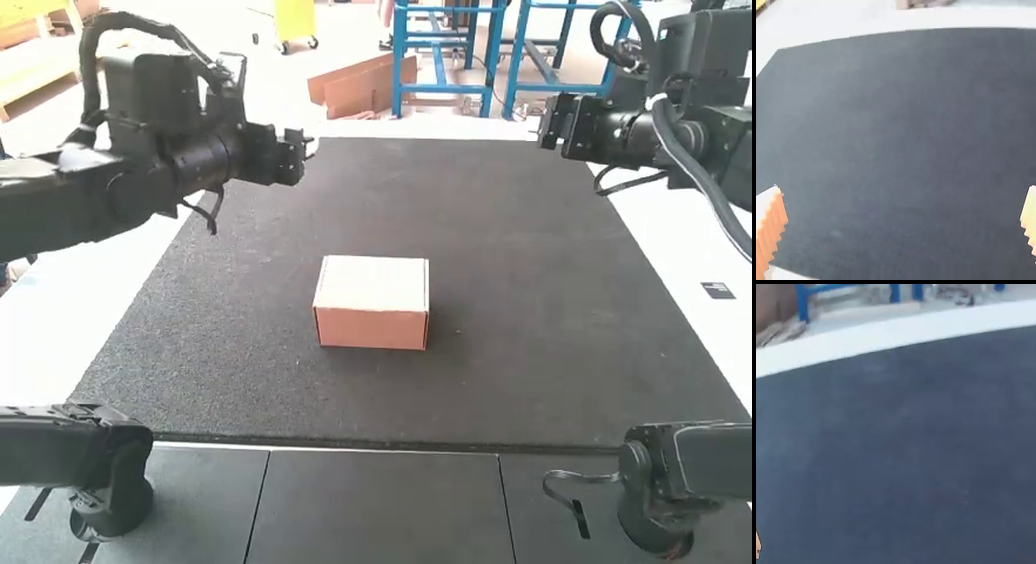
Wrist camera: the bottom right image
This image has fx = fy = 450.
What's farther from the viewpoint: the spot at (872, 431) or the white table at (894, 334)? Answer in JSON. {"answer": "white table at (894, 334)"}
How far back from the lens is the spot at (771, 437), in inches? Answer in JSON. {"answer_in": 27.8}
What's the z-distance of the spot at (969, 284) from the camera, in inches? Answer in JSON. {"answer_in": 133.9}
Which lies at a shorter distance from the camera: the spot at (915, 296) or the spot at (862, 482)? Answer in JSON. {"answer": "spot at (862, 482)"}
